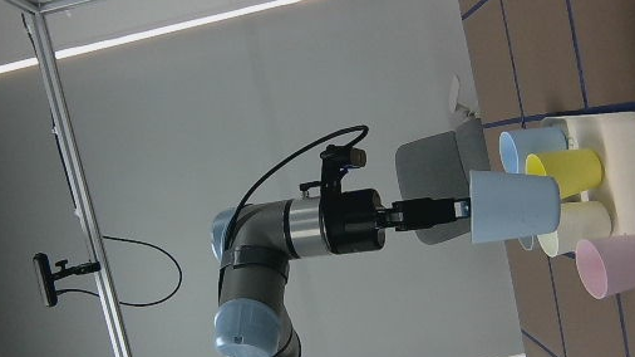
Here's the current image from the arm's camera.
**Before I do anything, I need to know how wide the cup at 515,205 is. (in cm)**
9.6 cm

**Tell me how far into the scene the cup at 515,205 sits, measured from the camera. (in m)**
0.646 m

